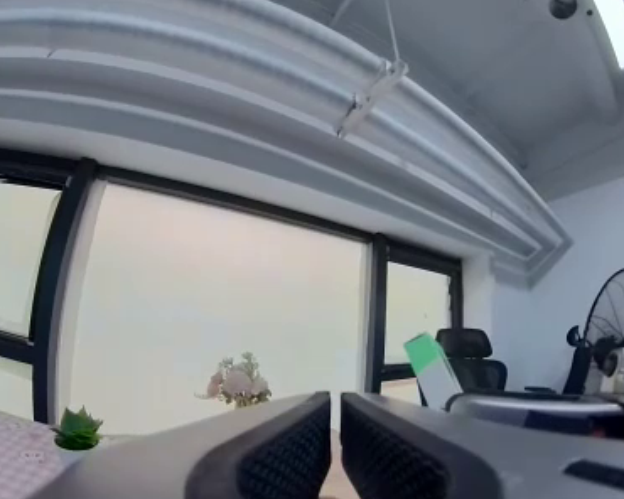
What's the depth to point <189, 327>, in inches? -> 44.7 inches
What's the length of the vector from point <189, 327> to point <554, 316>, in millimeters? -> 3021 millimeters
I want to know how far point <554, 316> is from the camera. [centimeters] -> 180.2 centimeters
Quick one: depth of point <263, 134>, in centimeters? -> 113.4 centimeters
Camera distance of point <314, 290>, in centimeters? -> 144.6 centimeters
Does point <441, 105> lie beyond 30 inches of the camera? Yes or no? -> Yes
